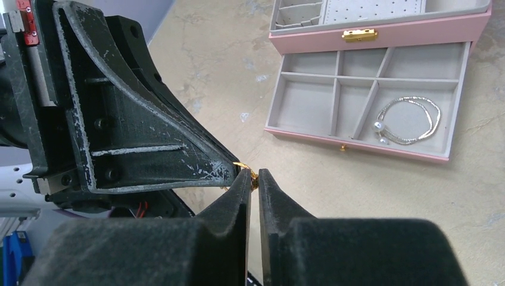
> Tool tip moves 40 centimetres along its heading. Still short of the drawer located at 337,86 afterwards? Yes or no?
No
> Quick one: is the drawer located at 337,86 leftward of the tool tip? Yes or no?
No
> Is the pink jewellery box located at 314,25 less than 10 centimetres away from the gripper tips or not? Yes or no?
No
